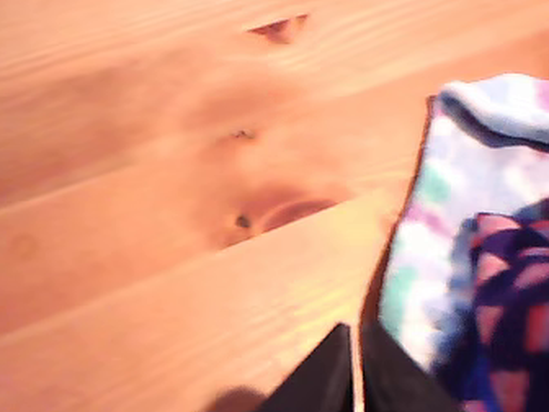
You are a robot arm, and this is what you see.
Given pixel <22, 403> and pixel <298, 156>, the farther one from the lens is pixel <298, 156>.
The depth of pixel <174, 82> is 32.8 centimeters.
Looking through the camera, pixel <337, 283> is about 30.2 centimeters away.
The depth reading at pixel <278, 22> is 34.8 centimeters.
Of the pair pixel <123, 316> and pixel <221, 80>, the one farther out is pixel <221, 80>.
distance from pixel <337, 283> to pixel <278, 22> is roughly 13.0 centimeters
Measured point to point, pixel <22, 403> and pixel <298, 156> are 14.3 centimeters apart.
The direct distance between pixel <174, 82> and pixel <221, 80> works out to 2.1 centimeters.
